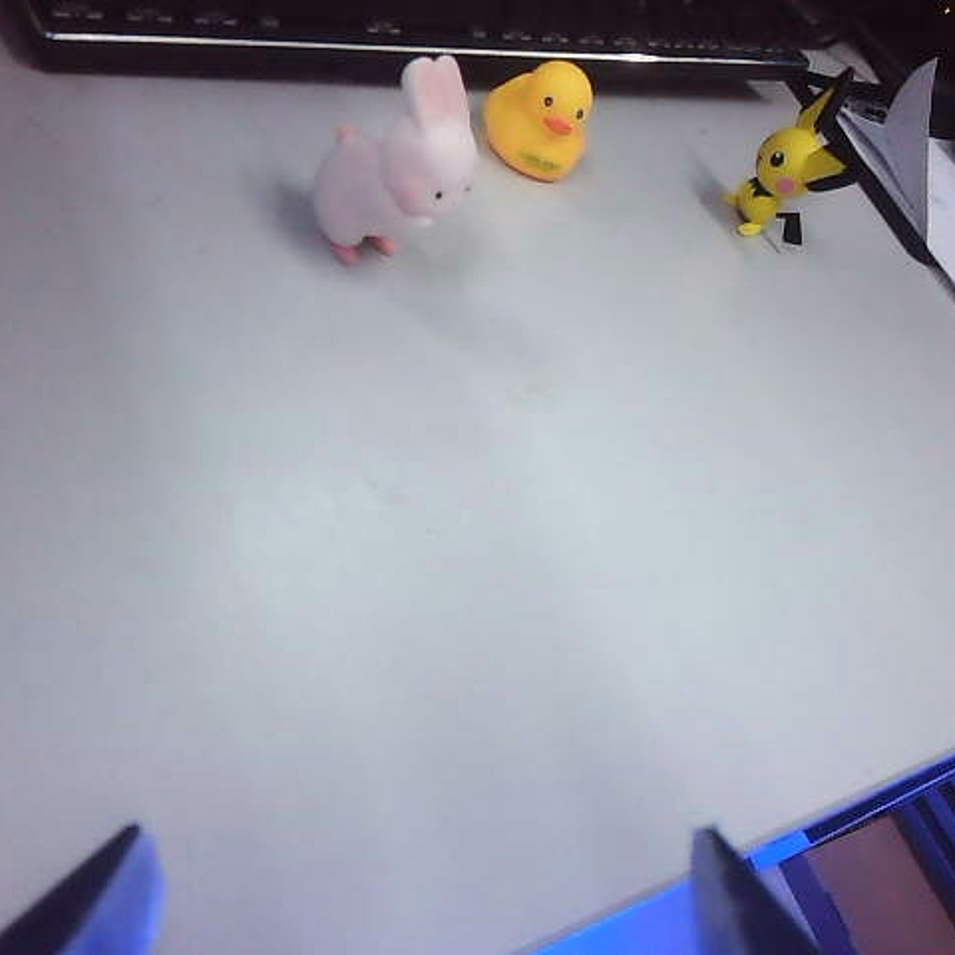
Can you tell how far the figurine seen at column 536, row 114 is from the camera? About 14.5 in
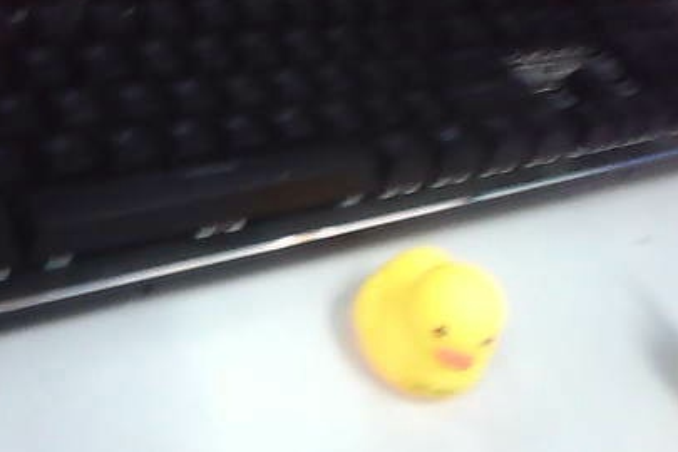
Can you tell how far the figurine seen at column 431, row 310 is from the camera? About 8.6 in
